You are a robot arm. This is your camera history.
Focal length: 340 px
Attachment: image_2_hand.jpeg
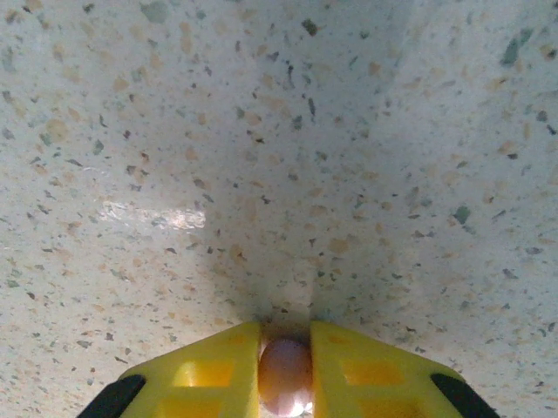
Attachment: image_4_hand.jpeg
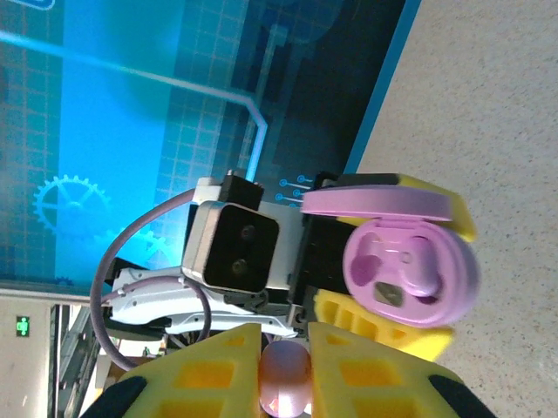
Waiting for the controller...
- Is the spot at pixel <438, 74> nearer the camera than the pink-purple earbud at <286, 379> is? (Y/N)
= N
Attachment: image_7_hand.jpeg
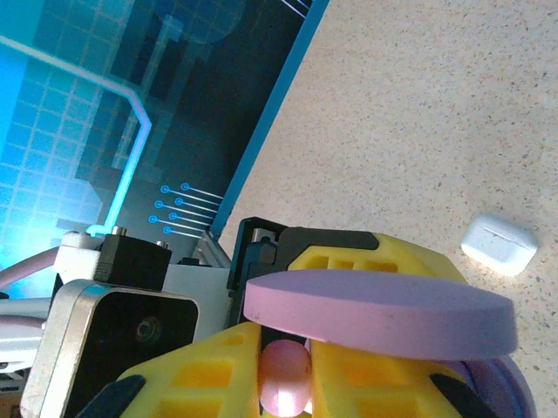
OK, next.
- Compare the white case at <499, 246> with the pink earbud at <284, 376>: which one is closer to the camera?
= pink earbud
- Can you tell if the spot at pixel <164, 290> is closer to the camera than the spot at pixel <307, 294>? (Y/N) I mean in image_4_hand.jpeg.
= N
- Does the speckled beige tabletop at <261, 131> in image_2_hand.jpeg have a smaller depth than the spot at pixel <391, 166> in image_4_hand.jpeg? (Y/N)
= Y
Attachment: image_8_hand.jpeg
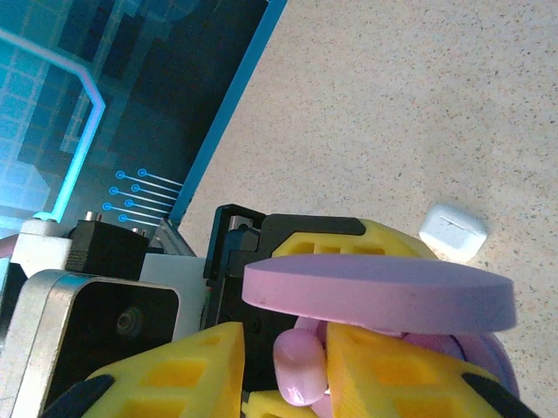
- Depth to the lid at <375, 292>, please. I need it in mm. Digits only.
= 59
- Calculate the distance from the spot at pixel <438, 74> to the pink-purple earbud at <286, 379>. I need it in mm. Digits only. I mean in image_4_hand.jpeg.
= 584
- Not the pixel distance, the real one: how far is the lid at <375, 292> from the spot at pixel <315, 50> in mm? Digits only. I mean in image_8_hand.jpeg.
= 573
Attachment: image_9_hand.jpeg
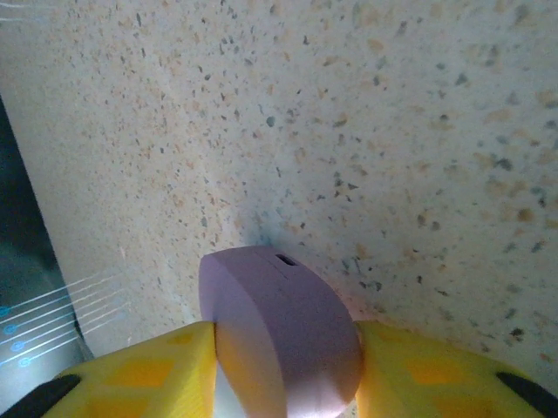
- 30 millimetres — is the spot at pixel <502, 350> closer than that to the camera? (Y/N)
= N
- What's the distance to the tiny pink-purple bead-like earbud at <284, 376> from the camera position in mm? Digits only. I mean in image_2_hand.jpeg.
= 83
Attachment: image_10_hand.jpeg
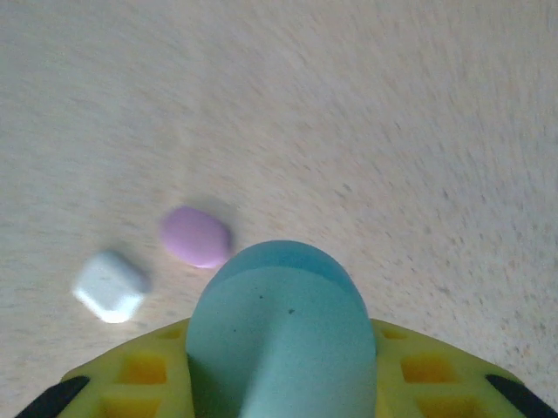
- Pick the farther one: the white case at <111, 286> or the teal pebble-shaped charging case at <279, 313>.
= white case
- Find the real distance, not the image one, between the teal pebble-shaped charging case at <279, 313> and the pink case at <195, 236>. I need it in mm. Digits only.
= 213
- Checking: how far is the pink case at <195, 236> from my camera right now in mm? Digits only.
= 270
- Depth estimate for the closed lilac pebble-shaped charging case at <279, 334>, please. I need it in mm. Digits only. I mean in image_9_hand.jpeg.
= 73
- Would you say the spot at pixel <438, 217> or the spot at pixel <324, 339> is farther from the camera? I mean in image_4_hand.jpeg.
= spot at pixel <438, 217>
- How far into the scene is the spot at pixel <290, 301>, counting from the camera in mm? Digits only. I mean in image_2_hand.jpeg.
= 87
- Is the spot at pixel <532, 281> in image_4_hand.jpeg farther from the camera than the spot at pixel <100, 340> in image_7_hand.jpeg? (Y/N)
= Y
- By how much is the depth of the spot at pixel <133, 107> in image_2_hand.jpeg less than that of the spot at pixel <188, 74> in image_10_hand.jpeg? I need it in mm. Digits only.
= 271
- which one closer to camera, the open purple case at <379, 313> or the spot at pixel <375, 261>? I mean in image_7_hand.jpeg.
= open purple case at <379, 313>
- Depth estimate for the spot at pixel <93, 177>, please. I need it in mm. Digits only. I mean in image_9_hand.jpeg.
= 243
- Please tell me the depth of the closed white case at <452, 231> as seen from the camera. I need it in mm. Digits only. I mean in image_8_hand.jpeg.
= 330
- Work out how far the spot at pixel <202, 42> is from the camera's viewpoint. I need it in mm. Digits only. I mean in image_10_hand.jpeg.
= 346
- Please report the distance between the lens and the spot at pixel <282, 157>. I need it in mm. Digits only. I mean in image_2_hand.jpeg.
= 70
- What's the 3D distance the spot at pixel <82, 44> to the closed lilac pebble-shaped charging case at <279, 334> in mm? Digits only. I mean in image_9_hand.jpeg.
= 194
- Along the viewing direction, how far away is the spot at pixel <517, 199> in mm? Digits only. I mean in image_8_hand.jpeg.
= 316
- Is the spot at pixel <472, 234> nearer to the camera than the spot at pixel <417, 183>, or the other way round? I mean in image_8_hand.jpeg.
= spot at pixel <472, 234>
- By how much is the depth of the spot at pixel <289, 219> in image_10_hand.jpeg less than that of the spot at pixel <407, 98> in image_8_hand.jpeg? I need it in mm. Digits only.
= 132
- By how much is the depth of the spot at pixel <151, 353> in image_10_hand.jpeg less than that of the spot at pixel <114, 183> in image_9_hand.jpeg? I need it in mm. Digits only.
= 144
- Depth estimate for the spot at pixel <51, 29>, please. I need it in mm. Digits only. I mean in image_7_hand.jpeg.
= 530
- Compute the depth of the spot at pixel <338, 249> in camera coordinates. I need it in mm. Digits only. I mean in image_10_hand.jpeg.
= 275
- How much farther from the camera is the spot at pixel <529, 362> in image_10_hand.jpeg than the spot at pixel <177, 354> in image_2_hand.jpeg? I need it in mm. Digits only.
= 165
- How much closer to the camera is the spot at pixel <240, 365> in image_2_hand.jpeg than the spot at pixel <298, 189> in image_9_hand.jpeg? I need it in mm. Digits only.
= 31
